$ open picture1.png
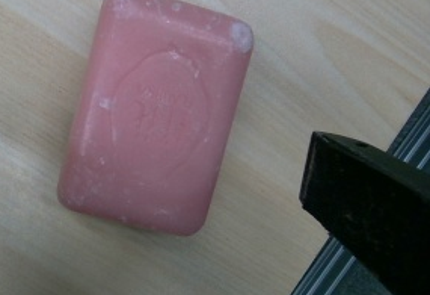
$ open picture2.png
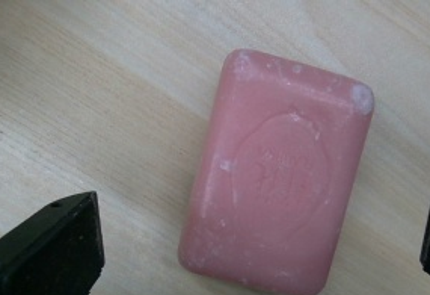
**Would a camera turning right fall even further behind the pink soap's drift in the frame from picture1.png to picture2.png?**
no

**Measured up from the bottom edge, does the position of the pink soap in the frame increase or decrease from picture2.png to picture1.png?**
increase

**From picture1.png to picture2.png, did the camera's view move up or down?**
up

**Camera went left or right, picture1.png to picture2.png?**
left

